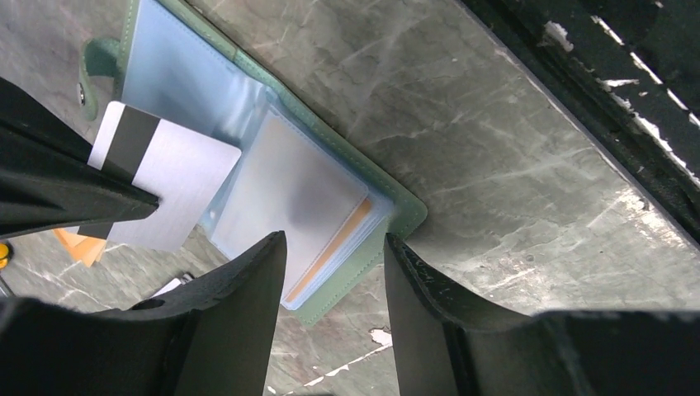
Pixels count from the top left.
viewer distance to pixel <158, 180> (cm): 16.3
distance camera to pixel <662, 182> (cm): 10.5
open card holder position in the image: <190, 66>
